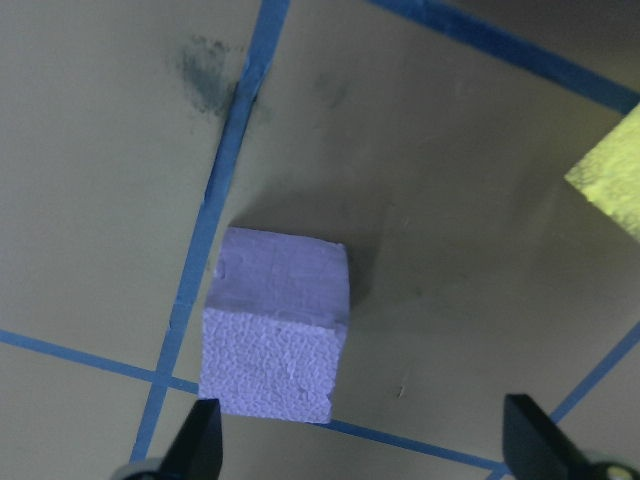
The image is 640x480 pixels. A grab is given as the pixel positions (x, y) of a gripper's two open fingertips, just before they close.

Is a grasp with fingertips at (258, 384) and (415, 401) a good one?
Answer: No

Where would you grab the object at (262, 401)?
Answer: [[190, 312], [359, 331]]

